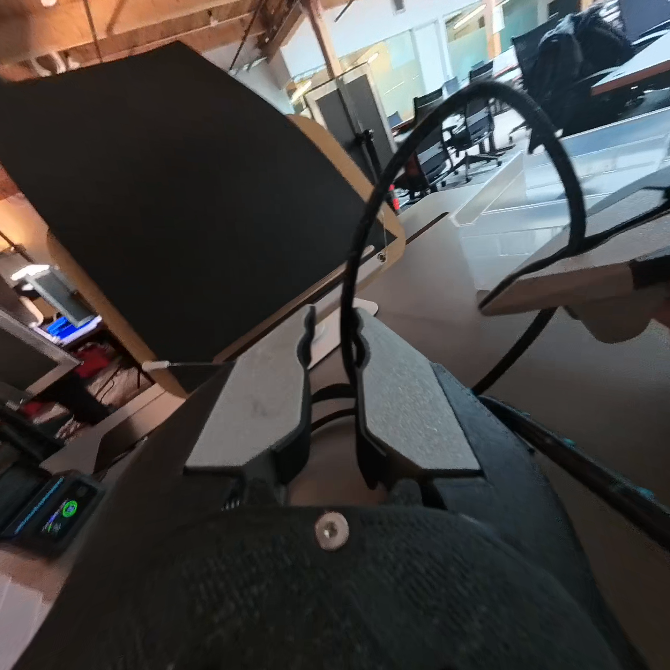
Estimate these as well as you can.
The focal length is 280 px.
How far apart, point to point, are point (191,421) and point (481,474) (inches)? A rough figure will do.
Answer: 3 inches
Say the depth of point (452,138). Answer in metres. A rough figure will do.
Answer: 3.22 metres
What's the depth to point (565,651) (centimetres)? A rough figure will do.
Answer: 4 centimetres
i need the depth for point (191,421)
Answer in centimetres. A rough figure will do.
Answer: 7 centimetres
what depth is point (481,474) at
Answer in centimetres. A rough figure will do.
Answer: 6 centimetres
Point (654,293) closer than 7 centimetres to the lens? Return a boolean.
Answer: False
